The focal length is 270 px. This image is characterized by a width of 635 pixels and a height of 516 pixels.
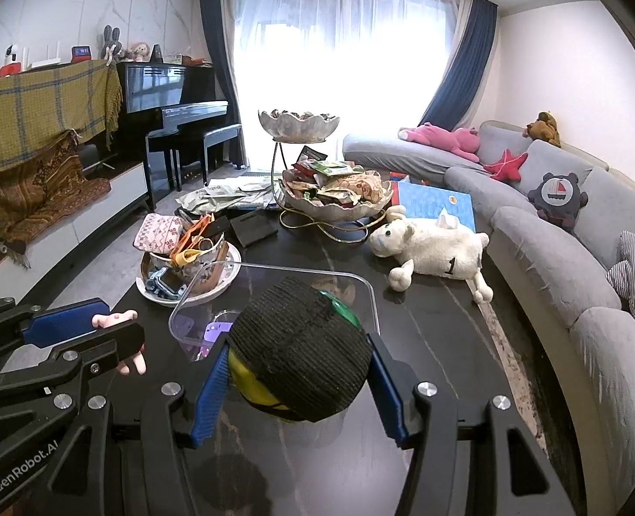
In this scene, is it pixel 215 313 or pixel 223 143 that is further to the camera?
pixel 223 143

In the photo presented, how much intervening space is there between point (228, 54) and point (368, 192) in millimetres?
2472

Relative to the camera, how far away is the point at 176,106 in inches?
52.78

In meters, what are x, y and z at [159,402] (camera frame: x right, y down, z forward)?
(-0.047, 0.044, 0.062)

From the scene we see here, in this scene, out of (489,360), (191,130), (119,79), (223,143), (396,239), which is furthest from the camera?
(223,143)

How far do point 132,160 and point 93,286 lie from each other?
891 mm

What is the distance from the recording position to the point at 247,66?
2.103 m

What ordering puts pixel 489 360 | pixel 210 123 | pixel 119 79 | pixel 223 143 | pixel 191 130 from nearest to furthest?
pixel 489 360 → pixel 119 79 → pixel 191 130 → pixel 210 123 → pixel 223 143

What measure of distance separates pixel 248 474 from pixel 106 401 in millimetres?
237

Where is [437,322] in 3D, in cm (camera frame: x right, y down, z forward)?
(21.2, 11.1, 42.6)

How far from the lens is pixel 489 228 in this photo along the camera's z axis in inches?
44.49

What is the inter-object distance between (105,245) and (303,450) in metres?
1.596

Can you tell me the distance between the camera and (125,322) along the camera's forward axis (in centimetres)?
10.2

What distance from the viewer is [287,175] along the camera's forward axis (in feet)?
2.143

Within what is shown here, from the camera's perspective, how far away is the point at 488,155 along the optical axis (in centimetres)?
182.4

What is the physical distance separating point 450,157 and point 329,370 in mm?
2146

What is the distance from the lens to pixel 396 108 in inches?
89.92

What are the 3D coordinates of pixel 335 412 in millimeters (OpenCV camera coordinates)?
(8, 58, 88)

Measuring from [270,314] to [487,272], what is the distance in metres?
1.473

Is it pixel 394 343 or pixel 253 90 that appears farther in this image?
pixel 253 90

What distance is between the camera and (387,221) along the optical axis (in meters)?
0.602

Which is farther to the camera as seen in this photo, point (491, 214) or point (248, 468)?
point (491, 214)

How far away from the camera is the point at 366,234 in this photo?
65.2 cm
